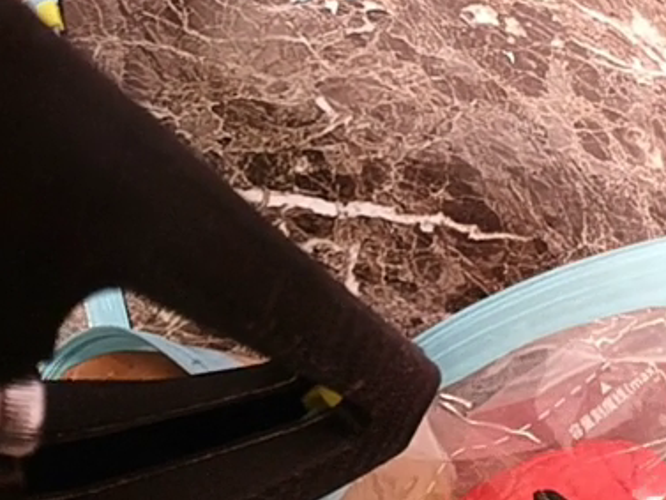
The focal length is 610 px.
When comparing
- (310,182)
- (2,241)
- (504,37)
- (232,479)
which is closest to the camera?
(2,241)

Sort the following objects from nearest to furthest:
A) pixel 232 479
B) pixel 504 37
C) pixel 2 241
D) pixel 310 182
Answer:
pixel 2 241, pixel 232 479, pixel 310 182, pixel 504 37

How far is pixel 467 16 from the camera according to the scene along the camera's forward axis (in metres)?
0.237

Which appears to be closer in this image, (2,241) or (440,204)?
(2,241)

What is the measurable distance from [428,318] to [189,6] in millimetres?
156

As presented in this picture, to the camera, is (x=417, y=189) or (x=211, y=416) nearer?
(x=211, y=416)

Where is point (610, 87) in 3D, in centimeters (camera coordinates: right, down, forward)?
(11.9, -6.6, 23.2)

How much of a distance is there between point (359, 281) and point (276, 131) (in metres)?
0.063

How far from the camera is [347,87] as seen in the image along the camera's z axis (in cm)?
22.3

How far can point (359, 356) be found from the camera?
6.7 cm

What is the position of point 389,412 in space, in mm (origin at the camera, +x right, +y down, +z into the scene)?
(8, 21, 77)

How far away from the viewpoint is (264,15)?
0.231 metres

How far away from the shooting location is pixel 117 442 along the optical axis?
6.5 centimetres

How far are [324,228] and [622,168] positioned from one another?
122 mm

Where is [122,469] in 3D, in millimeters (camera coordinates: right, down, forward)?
(-24, 25, 63)

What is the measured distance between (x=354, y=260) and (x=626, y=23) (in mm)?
171

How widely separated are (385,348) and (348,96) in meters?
0.167

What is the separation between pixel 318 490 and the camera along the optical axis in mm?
74

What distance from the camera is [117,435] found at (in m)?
0.066

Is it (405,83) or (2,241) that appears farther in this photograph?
(405,83)

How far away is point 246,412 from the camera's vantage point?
78 mm

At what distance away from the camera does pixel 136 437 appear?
0.221 feet

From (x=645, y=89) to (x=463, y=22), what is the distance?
0.085m
